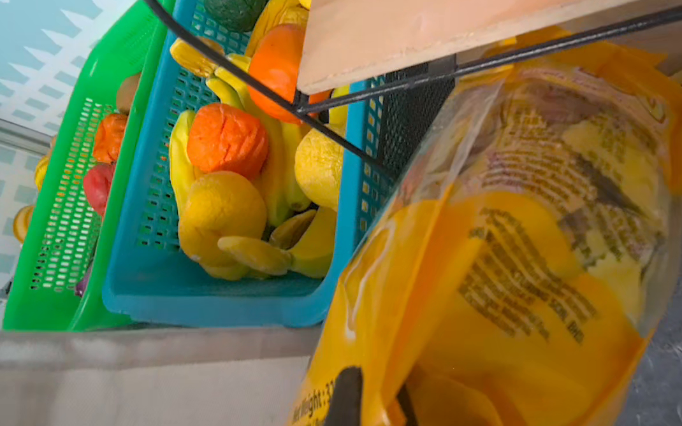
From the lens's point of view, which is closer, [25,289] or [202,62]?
[202,62]

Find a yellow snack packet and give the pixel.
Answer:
(518,251)

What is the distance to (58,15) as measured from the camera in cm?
56.1

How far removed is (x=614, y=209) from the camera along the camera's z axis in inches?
3.85

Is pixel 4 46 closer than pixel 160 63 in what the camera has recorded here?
No

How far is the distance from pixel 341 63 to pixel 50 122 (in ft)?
2.83

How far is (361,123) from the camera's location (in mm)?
229

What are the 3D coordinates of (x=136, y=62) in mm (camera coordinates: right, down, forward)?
(-288, -202, 608)

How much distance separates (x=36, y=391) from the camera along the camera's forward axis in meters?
0.16

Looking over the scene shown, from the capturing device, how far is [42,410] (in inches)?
6.38

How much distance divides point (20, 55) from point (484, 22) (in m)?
0.75

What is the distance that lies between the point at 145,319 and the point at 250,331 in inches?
5.41

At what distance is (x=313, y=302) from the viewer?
0.736 ft

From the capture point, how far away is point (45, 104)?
76.2cm

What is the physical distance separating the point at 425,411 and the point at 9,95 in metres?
0.90

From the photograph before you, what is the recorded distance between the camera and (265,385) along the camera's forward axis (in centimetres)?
21.7

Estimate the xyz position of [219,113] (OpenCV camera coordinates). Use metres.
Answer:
(-0.097, -0.078, 0.347)

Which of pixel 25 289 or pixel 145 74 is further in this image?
pixel 25 289
